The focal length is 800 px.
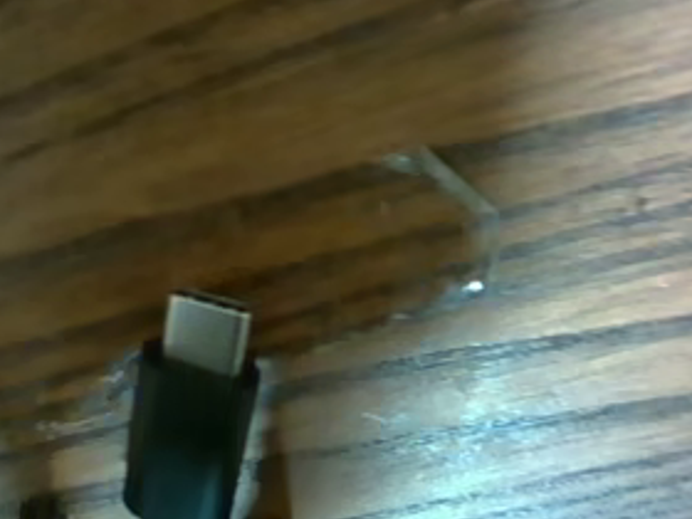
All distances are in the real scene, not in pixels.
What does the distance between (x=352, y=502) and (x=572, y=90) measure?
1.98 inches

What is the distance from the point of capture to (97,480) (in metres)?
0.09

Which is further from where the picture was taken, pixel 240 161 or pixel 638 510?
pixel 638 510

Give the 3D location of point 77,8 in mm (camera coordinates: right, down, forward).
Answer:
(-24, -22, 68)

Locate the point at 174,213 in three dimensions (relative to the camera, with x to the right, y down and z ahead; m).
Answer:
(-0.017, -0.004, 0.077)

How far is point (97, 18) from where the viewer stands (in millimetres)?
69

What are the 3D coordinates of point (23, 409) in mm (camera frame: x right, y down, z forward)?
(-36, 17, 85)

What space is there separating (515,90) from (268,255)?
2.7 cm

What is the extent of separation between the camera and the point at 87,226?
0.08 meters

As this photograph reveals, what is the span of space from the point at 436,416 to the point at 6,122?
54 millimetres

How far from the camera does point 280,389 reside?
8.7 cm

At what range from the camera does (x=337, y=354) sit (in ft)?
0.28

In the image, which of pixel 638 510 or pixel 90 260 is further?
pixel 638 510

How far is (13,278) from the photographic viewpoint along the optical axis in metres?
0.08

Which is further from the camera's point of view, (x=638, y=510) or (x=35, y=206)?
(x=638, y=510)

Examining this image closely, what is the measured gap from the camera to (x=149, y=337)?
82mm

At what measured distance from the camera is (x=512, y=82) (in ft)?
0.25

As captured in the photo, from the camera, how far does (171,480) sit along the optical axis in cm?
8.2

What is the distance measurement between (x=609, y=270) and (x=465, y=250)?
14mm

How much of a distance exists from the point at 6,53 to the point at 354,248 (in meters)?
0.04

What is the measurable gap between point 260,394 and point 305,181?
2.4 cm
